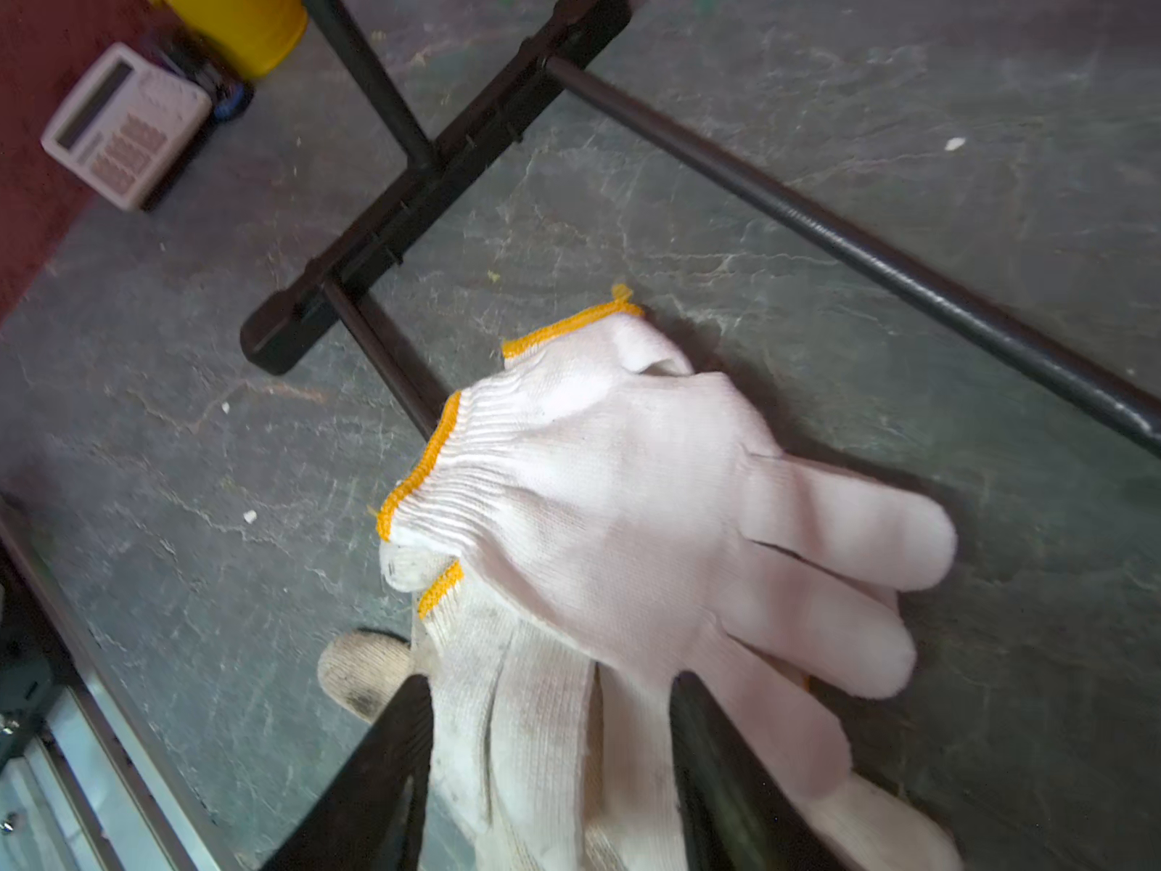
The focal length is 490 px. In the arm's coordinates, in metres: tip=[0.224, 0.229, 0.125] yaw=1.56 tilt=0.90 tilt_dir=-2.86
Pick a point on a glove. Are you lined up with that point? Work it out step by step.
Glove: at (607, 485)
Spot straight below the gripper: (618, 681)
Gap right in the image ≈ -0.003 m
Gap up in the image ≈ 0.059 m
Image right, in the arm's axes = (cos(yaw), sin(yaw)) = (cos(1.56), sin(1.56)) = (0.011, 1.000)
Image up, in the arm's axes = (-sin(yaw), cos(yaw)) = (-1.000, 0.011)
Move = gap right · image right + gap up · image up = -0.003 · (0.011, 1.000) + 0.059 · (-1.000, 0.011) = (-0.059, -0.002) m
Target = tip + move = (0.224, 0.229) + (-0.059, -0.002) = (0.165, 0.227) m
Distance to move = √((-0.059)² + (-0.002)²) = 0.059 m
Lined up (within 0.02 m)? 0.059 ≥ 0.02, so no
